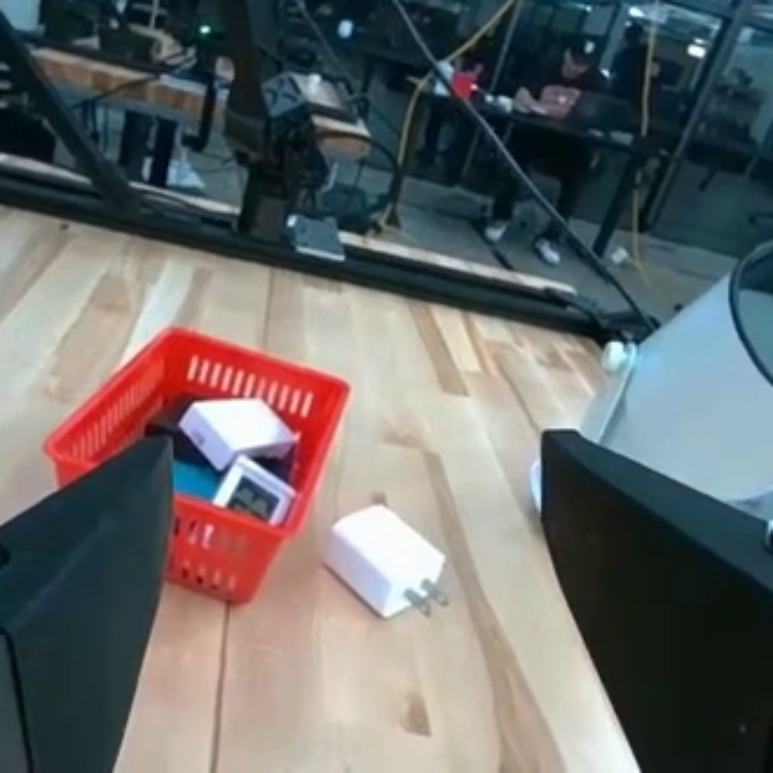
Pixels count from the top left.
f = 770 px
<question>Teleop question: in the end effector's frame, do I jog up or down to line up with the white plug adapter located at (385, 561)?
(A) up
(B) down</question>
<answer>(B)</answer>
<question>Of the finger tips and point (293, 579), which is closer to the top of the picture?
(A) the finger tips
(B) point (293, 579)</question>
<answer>(A)</answer>
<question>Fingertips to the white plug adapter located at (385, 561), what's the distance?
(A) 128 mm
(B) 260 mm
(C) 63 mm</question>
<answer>(B)</answer>
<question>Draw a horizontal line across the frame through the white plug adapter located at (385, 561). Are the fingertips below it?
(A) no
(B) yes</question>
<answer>(A)</answer>
